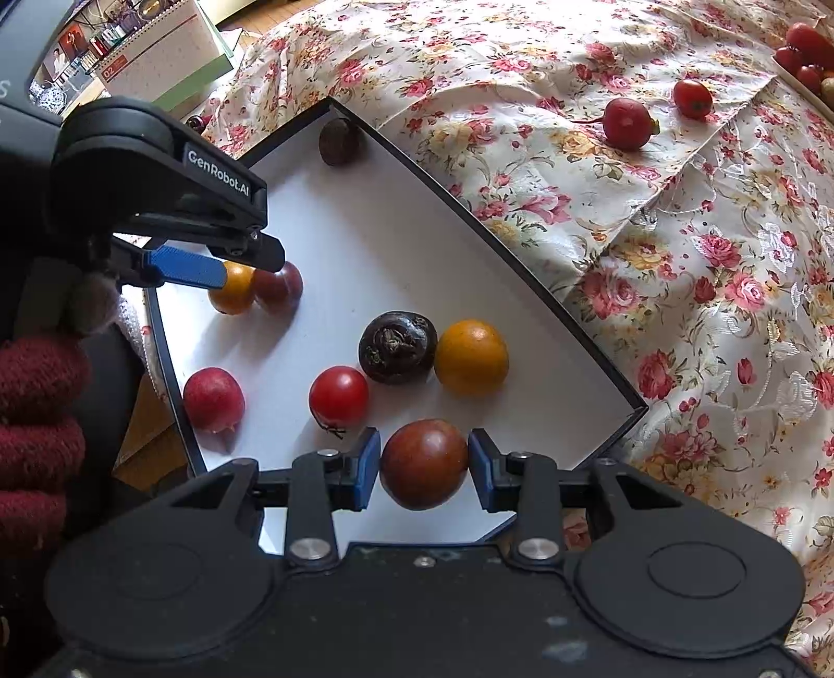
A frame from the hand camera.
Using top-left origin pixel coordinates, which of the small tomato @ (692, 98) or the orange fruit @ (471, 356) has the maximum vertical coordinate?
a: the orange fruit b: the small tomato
a

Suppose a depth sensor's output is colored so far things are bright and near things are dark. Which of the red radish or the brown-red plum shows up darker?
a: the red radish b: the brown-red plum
b

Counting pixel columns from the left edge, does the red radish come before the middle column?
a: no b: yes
a

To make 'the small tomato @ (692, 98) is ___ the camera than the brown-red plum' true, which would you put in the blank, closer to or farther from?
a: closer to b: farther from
b

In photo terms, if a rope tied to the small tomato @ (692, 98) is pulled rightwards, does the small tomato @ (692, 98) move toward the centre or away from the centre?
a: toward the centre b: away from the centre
b

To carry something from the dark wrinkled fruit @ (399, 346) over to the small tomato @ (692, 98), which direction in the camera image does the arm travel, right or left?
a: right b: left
a

